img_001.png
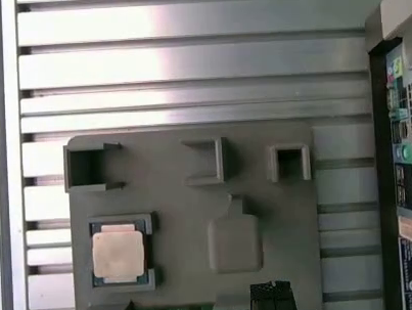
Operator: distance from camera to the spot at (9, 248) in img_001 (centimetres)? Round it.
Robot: 39 cm
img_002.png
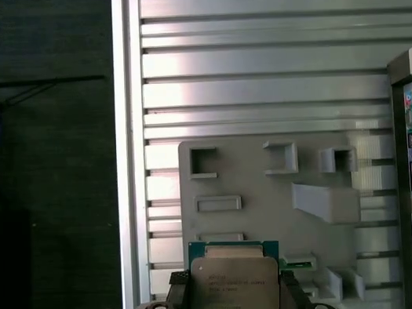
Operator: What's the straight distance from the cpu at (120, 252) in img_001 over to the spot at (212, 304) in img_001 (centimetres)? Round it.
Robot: 9 cm
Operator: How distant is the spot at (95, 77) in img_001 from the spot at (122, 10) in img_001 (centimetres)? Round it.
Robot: 7 cm
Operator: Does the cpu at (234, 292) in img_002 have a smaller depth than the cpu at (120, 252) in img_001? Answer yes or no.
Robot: yes
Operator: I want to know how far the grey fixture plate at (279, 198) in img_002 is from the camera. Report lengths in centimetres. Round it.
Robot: 39 cm
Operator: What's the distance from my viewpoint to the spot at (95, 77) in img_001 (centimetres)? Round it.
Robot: 38 cm
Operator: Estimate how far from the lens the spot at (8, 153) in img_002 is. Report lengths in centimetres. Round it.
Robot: 128 cm
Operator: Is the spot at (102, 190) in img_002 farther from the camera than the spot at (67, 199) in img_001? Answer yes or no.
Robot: yes
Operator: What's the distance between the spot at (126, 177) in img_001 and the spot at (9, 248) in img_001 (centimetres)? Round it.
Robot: 13 cm
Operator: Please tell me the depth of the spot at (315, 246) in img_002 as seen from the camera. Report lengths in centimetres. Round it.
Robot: 39 cm
